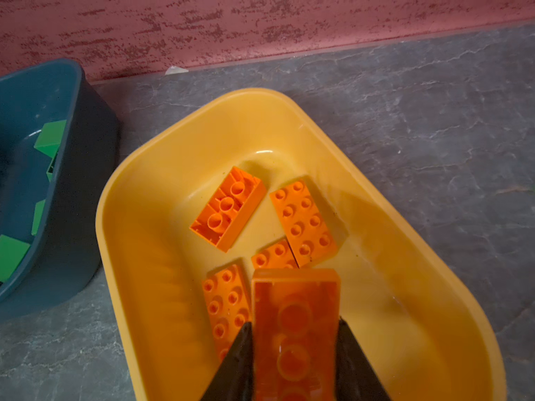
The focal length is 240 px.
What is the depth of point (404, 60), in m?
0.26
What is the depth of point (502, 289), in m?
0.17
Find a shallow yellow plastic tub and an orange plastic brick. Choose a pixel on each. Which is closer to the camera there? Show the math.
Shallow yellow plastic tub: at (416, 318), depth ≈ 16.0 cm
Orange plastic brick: at (218, 224), depth ≈ 20.1 cm
Depths: 16.0 < 20.1
Answer: shallow yellow plastic tub
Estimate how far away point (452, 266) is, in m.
0.18
